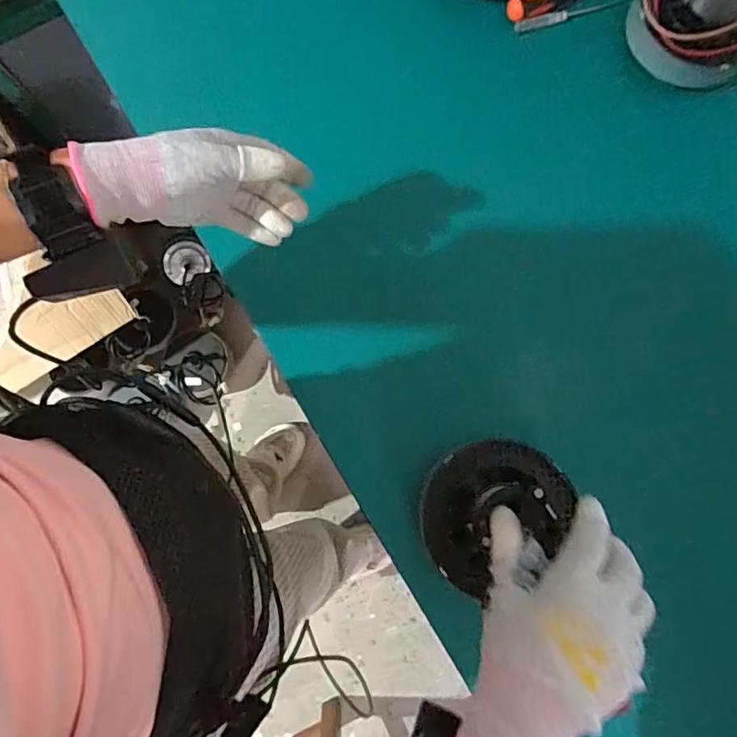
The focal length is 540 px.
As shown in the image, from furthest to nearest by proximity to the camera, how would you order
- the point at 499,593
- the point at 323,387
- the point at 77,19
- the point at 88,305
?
the point at 88,305, the point at 77,19, the point at 323,387, the point at 499,593

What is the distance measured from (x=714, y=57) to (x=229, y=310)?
933 mm

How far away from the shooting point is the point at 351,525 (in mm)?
1230

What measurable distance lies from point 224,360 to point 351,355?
2.319ft

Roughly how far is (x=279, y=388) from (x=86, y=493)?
0.895 metres

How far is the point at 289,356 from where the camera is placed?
507 millimetres

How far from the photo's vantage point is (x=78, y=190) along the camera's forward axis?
0.326 m

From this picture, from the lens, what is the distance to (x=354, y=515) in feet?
4.045

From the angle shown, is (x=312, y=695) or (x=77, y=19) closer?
(x=77, y=19)

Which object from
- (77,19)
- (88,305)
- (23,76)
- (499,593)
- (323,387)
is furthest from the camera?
(88,305)

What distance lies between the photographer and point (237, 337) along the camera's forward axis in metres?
1.175

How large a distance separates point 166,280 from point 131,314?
8.74 inches

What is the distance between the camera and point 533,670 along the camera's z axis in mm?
302

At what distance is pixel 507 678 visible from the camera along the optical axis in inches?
12.05

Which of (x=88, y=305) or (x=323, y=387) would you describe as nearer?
(x=323, y=387)

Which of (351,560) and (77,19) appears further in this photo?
(351,560)

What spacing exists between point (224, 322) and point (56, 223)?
844 millimetres

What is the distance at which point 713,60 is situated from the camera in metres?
0.514

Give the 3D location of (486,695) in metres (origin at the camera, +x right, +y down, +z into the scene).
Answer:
(0.063, 0.177, 0.306)

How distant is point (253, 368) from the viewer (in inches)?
50.06

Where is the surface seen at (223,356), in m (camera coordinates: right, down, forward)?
(-0.320, -0.027, 1.155)

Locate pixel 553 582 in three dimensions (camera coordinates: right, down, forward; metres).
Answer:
(0.106, 0.123, 0.324)

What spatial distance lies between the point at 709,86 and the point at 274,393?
968mm
